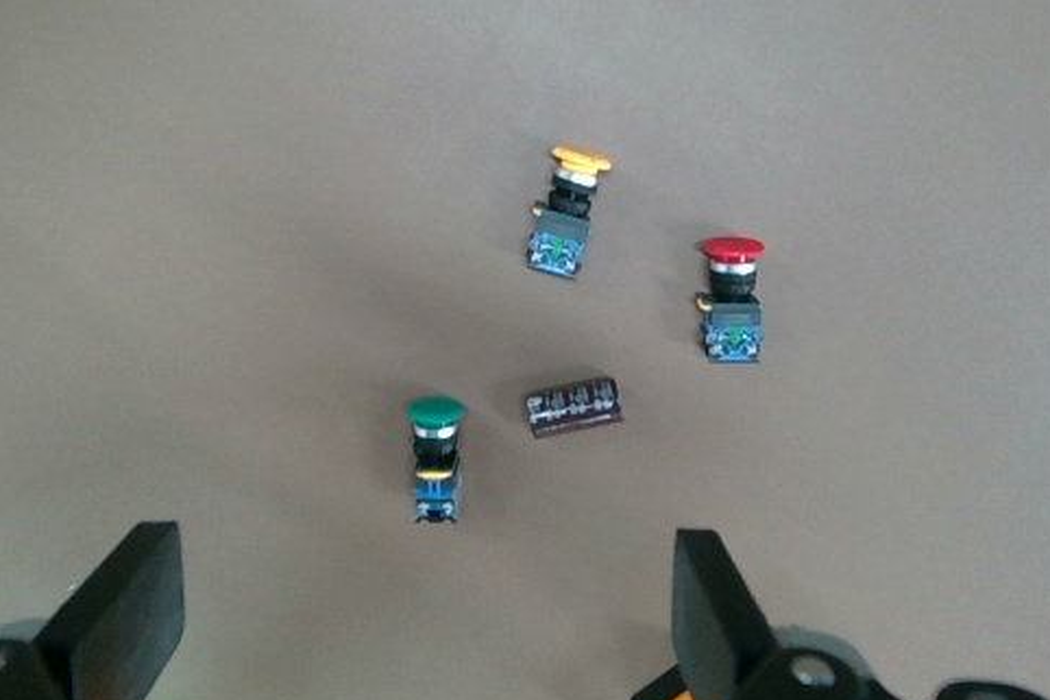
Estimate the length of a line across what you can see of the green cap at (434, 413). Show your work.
Real size ~ 3.8 cm
Edges: (408, 413), (465, 413)
Size in the image = 465 - 408 = 57 px
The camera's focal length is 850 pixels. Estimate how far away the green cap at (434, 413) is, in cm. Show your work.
Distance from the camera = focal length * real size / size in the image = 850 * 3.8 / 57 = 56.7 cm
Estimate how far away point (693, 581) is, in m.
0.13
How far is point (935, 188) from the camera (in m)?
0.55
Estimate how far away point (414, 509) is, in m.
0.60
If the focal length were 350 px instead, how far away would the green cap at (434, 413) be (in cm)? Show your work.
Distance from the camera = focal length * real size / size in the image = 350 * 3.8 / 57 = 23.3 cm
